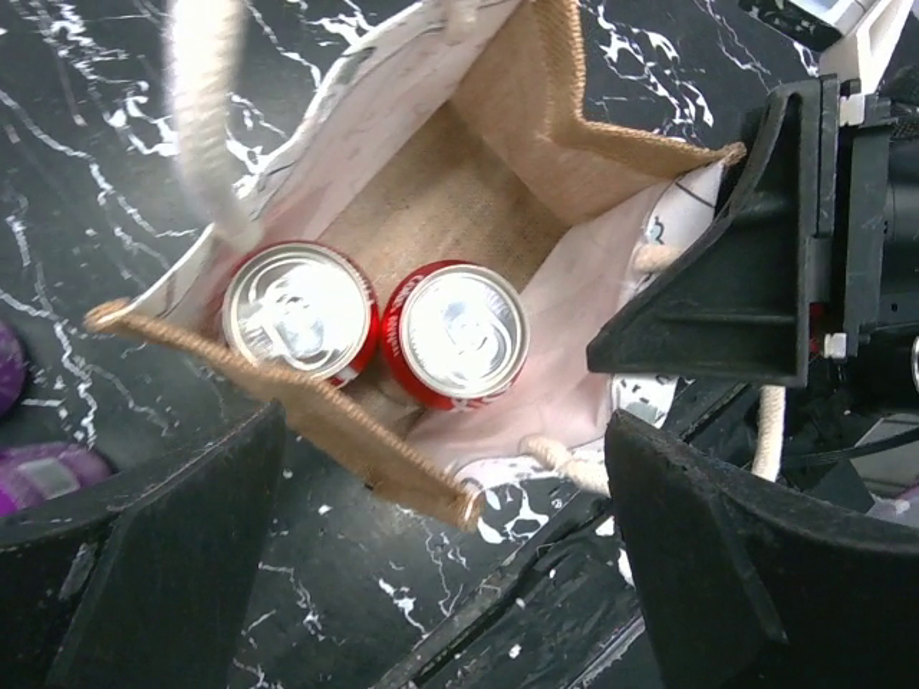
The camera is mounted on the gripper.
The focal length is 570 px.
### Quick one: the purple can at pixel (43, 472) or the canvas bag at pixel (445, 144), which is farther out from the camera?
canvas bag

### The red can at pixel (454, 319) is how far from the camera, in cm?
22.7

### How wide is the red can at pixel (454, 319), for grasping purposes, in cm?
6.0

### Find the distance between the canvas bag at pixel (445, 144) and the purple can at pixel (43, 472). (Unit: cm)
26.8

